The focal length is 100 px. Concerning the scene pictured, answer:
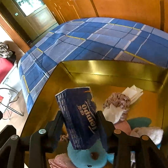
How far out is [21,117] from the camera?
0.980 meters

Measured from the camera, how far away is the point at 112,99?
160 millimetres

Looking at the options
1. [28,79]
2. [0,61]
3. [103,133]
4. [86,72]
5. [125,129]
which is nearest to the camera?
[103,133]

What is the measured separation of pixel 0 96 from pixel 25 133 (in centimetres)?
139.0

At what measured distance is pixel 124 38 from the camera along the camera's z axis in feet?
0.960

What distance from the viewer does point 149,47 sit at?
235 mm

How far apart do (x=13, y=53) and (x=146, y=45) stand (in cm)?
153.8

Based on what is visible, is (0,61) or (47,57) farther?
(0,61)

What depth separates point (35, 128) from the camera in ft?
0.692

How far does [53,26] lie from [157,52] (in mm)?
3501

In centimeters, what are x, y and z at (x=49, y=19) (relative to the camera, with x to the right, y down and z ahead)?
(-116.8, -230.4, 268.9)

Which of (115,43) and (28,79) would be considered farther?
(28,79)

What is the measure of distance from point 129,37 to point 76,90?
0.305 m

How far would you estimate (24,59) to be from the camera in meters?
0.535

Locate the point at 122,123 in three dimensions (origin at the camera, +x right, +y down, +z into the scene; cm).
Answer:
(6.5, 6.4, 14.4)

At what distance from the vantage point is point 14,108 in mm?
1124

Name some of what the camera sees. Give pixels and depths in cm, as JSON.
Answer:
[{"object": "teal plush", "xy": [86, 158], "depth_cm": 11.0}, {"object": "white tissue", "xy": [114, 114], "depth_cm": 14.3}, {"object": "blue tissue pack", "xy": [80, 115], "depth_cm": 10.0}]

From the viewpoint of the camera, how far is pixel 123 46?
27.6 cm
